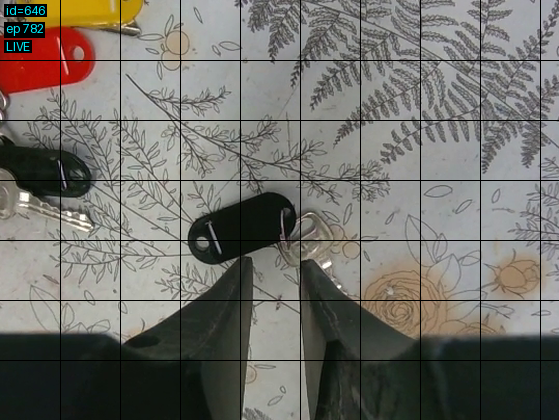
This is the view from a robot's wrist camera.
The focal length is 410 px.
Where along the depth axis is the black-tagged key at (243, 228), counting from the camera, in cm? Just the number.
17
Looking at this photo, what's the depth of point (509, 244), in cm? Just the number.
18
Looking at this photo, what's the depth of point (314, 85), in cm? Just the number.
17
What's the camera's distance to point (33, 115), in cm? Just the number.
17
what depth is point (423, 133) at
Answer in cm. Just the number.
18
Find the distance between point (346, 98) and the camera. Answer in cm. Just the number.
17
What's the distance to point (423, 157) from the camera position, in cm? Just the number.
18
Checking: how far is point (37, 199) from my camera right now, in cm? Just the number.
17
